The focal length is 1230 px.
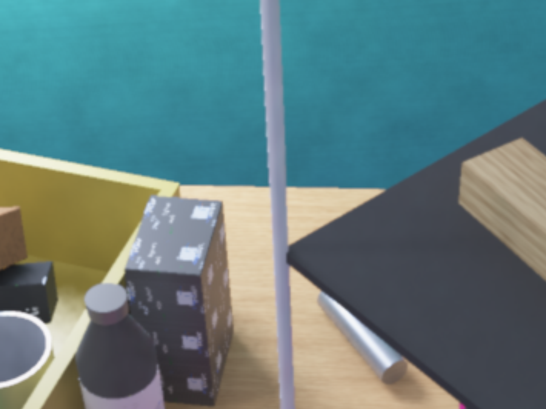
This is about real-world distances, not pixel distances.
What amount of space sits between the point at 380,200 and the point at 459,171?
6.0 centimetres

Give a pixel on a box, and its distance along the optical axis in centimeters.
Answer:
(183, 294), 96.3 centimeters

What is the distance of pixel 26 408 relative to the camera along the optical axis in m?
0.90

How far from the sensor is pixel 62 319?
113.1cm

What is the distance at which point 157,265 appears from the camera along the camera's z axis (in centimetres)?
95.7

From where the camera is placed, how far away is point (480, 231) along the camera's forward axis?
760 millimetres

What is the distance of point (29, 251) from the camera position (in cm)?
119.6

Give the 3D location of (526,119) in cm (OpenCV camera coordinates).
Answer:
(17.4, -5.9, 84.8)

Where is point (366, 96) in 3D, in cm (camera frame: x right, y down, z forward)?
(11.9, -13.7, 156.9)

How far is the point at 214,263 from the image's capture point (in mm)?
999

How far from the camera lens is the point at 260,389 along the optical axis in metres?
1.06

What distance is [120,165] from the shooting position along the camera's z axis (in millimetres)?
1616
